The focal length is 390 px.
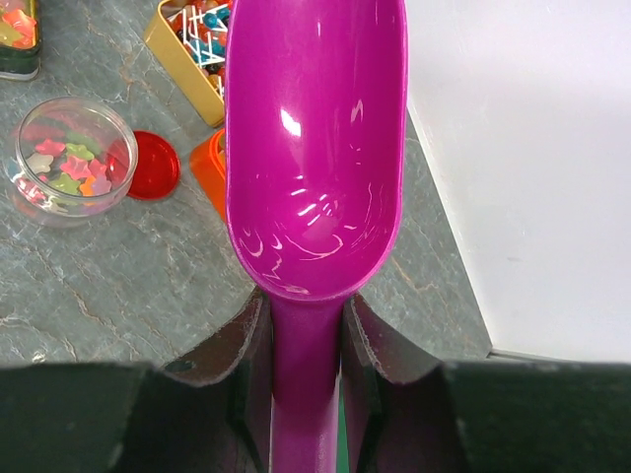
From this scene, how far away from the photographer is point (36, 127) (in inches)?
8.57

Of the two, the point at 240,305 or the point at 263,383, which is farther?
the point at 240,305

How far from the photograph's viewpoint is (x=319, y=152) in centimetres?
13.6

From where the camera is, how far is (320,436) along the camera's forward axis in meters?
0.130

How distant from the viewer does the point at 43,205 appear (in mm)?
239

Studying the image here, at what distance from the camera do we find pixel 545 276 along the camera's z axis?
61.9 centimetres

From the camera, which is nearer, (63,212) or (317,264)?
(317,264)

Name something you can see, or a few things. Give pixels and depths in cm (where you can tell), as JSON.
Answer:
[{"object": "round red lid", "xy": [153, 165], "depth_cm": 36.7}, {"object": "empty purple scoop", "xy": [315, 148], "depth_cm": 13.6}, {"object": "clear jar", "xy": [64, 158]}]

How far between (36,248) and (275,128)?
0.281m

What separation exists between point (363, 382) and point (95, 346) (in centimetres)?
33.3

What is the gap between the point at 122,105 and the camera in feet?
1.177

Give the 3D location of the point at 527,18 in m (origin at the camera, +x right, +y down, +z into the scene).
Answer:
(0.269, -0.275, 0.478)

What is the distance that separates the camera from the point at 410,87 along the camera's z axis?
2.043 feet

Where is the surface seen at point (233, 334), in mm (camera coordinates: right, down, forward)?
(-20, 24, 93)

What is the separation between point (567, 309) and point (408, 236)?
0.290 m

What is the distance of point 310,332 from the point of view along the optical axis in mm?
123

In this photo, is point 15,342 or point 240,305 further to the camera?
point 240,305
